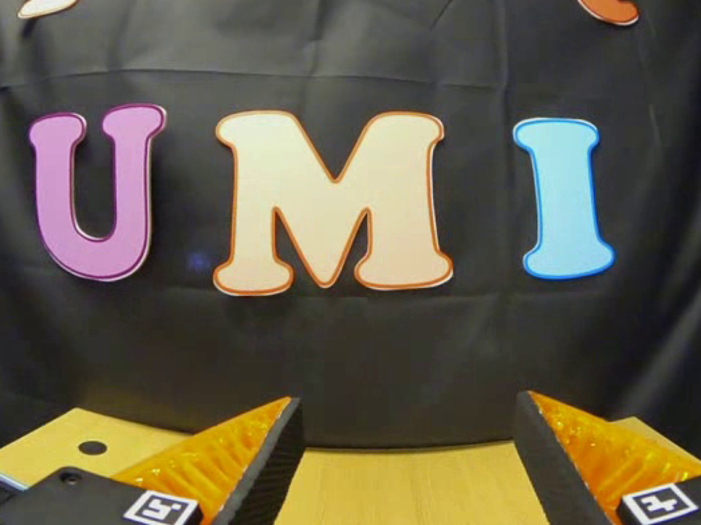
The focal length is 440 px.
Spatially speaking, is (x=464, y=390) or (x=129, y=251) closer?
(x=129, y=251)

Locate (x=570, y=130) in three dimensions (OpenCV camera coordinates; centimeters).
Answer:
(40.2, -27.0, 67.3)

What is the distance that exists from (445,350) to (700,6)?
1.20 meters

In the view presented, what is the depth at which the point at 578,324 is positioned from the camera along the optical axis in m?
0.70

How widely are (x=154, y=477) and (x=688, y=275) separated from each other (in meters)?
1.00

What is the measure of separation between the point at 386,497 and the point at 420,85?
0.78 metres

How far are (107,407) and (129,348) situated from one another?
0.18 metres

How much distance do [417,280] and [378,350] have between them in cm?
14.6

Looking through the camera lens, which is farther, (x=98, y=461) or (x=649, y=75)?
(x=649, y=75)

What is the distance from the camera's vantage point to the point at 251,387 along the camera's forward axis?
687mm

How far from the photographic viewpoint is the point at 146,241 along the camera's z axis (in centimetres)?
63.0

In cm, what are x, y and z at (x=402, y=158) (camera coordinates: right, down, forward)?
(8.3, -19.0, 66.6)

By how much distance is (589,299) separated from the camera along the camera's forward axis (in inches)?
27.37

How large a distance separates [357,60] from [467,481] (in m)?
0.83

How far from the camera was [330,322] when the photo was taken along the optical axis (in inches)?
26.84

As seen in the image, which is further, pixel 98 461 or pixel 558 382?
pixel 558 382

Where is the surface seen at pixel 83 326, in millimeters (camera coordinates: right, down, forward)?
(-480, 143, 652)

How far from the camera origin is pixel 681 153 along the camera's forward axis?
675 mm

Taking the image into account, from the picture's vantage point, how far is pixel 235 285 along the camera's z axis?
0.66 metres

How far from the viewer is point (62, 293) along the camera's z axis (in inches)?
25.19

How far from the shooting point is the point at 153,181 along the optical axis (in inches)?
24.92
